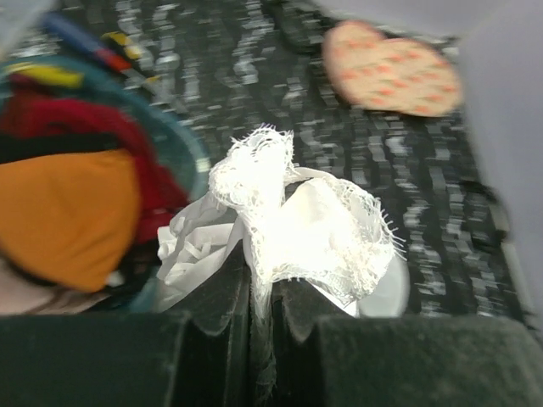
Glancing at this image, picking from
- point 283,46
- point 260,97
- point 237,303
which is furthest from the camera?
point 283,46

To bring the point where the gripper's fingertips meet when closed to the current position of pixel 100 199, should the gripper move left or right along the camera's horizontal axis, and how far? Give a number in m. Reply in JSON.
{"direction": "left", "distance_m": 0.160}

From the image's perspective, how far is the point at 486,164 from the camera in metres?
0.814

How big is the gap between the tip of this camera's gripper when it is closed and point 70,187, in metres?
0.261

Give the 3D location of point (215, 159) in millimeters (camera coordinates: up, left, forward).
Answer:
(63, 82, 534)

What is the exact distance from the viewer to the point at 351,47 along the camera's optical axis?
69.6 cm

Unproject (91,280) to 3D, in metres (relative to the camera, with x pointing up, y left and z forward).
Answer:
(-0.070, 0.164, 0.329)

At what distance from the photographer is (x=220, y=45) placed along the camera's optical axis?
23.92 inches

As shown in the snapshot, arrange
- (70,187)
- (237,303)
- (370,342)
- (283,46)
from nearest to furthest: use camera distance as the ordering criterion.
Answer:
(370,342) < (237,303) < (70,187) < (283,46)

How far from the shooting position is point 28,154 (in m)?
0.323

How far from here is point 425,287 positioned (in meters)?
0.623

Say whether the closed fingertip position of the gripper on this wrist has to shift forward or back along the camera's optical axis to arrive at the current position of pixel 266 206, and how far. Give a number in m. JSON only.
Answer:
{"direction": "back", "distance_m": 0.041}

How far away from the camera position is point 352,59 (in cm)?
69.2

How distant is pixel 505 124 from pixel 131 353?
96.0cm

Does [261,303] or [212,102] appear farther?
[212,102]

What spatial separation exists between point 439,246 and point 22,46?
2.332 feet

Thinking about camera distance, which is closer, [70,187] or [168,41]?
[70,187]

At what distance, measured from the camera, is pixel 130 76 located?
20.19 inches

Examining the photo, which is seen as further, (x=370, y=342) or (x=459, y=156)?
(x=459, y=156)

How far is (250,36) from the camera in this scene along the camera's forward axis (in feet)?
2.109

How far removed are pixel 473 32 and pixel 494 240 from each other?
50.8 centimetres

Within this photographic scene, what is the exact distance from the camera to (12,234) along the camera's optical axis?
0.304 metres

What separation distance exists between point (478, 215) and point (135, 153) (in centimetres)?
67.5

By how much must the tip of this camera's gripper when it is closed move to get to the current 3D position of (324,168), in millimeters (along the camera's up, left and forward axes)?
(78, -93, 467)

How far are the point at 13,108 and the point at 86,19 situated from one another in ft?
0.778

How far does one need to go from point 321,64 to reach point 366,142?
17.1 centimetres

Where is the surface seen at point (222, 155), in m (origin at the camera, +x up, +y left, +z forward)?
(0.071, 0.072, 0.542)
